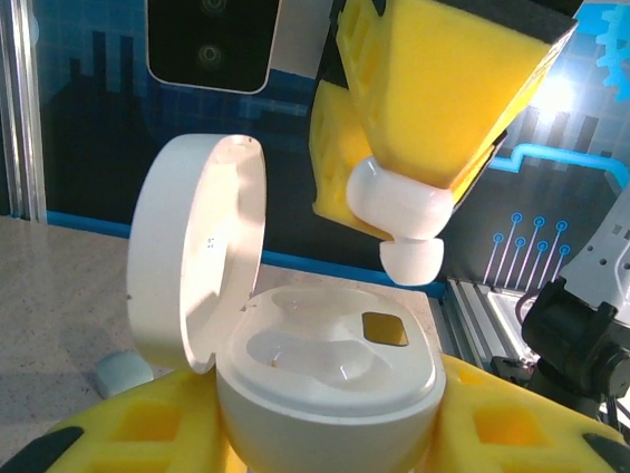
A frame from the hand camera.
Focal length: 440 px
How much distance separates the camera from the white charging case @ (329,399)?
Answer:
approx. 6.9 cm
Along the camera's viewing axis, how much farther is the spot at pixel (340,200) than the spot at pixel (419,362)?
Answer:
approx. 2.6 cm
Give me the depth of the spot at pixel (249,46).
Answer:
approx. 14.7 cm
Looking at this photo, is the spot at pixel (554,152) farther from the camera than the spot at pixel (514,55)? Return a boolean.
Answer:
true
